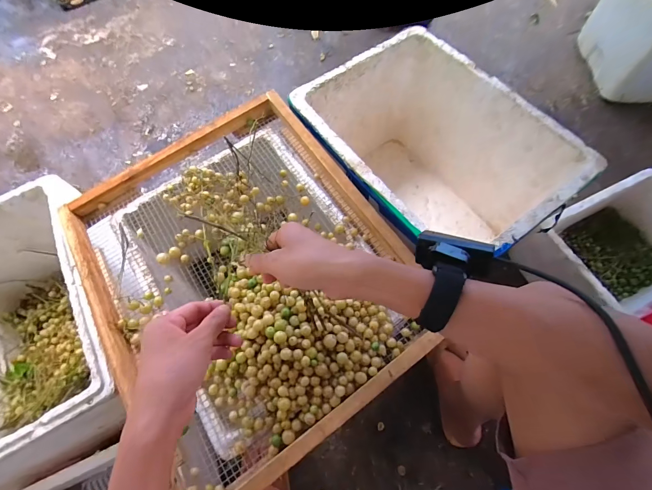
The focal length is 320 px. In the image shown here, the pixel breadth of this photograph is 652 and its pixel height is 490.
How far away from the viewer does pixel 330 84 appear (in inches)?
25.69

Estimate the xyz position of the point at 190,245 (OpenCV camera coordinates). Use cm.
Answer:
(-24.3, 0.0, 57.5)

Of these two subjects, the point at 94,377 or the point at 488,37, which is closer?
the point at 94,377

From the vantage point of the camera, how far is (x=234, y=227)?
1.872 ft

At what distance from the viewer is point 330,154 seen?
586 mm

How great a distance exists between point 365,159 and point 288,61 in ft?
1.73

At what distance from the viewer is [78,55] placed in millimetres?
1164

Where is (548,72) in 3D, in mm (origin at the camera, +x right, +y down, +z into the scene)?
(731, -565, 1050)

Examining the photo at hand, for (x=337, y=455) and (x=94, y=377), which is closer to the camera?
(x=94, y=377)

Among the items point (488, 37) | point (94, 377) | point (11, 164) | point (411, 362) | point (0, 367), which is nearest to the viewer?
point (411, 362)

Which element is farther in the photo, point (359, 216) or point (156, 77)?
point (156, 77)

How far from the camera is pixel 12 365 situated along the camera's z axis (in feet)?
2.36

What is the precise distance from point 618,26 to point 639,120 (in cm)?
28.1

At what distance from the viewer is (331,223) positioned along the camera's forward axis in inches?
22.36

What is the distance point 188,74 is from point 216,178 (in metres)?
0.77

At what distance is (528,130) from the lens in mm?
607

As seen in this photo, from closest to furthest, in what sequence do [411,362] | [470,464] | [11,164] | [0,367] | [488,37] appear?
[411,362], [470,464], [0,367], [11,164], [488,37]

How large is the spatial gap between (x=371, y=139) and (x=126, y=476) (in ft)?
2.75

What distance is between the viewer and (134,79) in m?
1.12

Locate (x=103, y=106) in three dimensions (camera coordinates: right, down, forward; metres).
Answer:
(-0.753, -0.467, 1.080)

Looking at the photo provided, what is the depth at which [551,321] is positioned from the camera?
244mm

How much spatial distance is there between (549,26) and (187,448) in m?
1.63

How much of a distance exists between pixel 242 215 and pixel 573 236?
2.596ft
